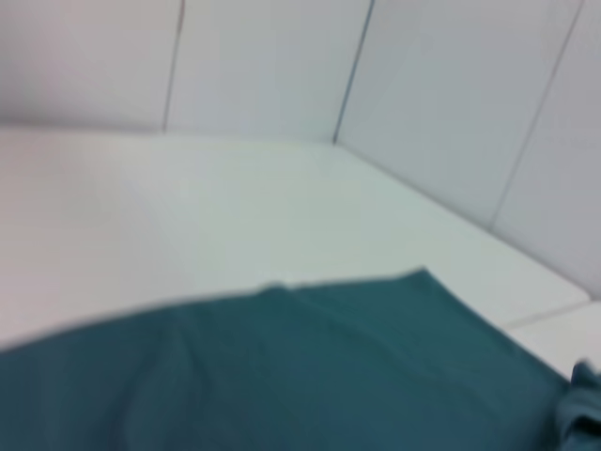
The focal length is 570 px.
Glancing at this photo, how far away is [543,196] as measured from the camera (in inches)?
34.57

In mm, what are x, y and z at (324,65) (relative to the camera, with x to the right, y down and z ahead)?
(56, -312, 1091)

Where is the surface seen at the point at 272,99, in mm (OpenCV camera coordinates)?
(-40, -241, 1058)

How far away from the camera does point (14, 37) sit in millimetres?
763

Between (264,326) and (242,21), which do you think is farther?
(242,21)

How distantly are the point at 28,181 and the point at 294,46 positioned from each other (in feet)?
1.806

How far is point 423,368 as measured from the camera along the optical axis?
531 mm

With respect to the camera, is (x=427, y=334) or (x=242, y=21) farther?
(x=242, y=21)

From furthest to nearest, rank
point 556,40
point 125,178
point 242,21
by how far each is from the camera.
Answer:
point 242,21
point 556,40
point 125,178

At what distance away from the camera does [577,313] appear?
747 millimetres

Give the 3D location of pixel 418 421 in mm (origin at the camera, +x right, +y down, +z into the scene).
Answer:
(99, 154, 463)

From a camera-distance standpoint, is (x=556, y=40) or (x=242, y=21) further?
(x=242, y=21)

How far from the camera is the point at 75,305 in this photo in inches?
18.94

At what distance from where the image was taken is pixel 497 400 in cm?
51.6

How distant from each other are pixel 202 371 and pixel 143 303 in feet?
0.326

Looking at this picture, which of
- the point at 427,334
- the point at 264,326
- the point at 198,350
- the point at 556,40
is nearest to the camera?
the point at 198,350

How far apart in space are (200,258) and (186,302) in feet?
0.291

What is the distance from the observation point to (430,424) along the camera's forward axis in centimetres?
46.4

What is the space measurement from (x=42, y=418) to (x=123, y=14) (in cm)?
64.0

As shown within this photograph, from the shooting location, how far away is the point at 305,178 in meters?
0.940

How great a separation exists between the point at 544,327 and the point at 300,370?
355 millimetres

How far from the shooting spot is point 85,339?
0.443 m

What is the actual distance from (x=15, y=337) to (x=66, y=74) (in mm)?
512
